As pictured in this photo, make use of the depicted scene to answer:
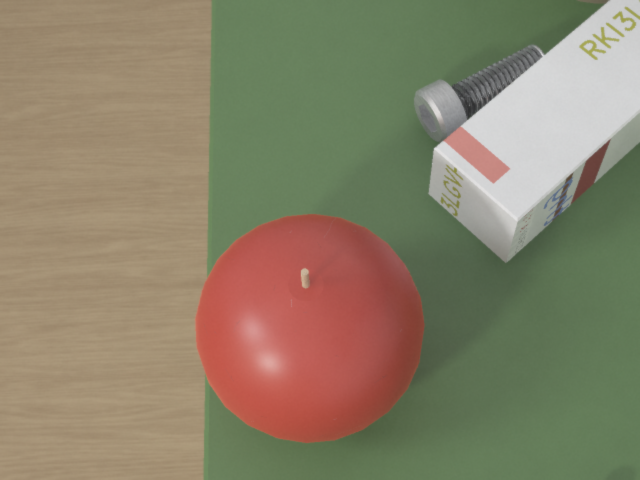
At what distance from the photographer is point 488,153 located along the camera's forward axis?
1.458 ft

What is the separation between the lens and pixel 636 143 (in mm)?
486

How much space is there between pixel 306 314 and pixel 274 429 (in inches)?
1.78

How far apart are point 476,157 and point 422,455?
11.5cm

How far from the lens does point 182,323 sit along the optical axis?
118.4 cm

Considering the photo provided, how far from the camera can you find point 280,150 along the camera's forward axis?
19.38 inches

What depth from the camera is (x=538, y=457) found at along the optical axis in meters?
0.43

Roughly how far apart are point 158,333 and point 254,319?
0.81 meters

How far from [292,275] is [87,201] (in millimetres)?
903

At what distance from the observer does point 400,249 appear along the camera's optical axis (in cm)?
47.0

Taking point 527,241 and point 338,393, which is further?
point 527,241

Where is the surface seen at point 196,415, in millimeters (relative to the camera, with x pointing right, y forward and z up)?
(-122, 1140, -174)

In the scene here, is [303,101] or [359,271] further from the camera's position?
[303,101]

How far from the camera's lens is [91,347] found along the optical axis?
1175mm

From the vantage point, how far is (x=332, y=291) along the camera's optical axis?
381mm

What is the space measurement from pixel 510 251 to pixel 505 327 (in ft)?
0.10

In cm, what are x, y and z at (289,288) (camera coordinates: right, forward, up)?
(-1.0, 38.1, -1.6)

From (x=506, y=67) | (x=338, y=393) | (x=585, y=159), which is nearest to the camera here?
(x=338, y=393)

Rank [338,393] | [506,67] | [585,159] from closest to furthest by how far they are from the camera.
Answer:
[338,393]
[585,159]
[506,67]

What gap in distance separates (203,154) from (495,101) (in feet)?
2.76

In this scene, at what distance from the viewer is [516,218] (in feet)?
1.42

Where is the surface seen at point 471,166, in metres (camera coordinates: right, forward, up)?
(0.058, 0.442, 0.028)

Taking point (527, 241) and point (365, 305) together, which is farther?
point (527, 241)
